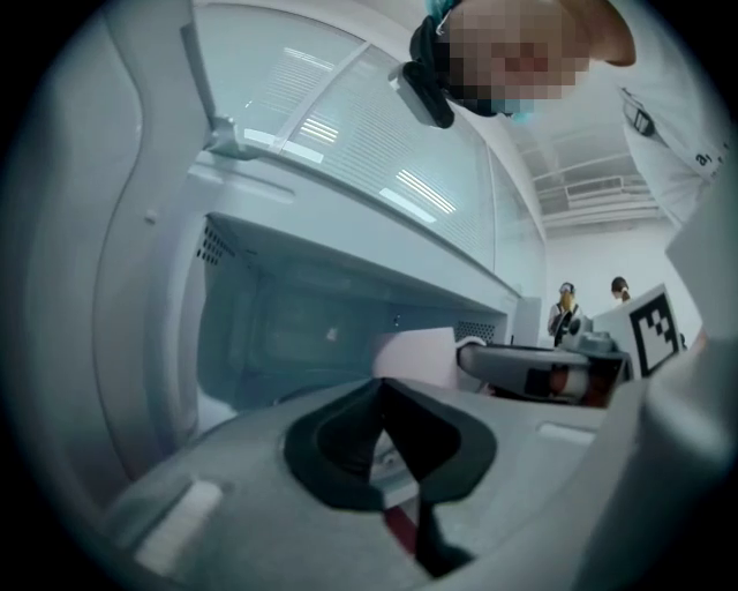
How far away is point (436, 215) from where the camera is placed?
68.9 centimetres

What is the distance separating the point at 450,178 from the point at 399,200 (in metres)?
0.438

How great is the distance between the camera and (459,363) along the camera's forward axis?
0.138 metres

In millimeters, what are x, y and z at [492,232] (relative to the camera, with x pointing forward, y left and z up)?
(988, -808, 416)

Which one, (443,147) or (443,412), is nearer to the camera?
(443,412)

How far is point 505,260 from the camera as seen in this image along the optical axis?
3.607 ft

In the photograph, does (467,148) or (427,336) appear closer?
(427,336)

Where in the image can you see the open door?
(117, 289)

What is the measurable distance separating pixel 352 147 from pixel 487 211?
3.138ft

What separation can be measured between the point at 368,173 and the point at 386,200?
4.33 inches

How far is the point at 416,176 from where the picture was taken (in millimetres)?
635

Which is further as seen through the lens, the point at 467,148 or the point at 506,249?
the point at 506,249

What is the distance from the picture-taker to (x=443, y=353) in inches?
5.22

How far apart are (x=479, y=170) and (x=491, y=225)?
0.418 meters

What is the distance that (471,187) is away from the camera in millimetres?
864

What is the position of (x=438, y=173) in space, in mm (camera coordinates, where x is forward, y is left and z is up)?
(712, -324, 587)

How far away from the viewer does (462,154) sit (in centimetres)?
85.6

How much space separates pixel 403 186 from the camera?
595 millimetres
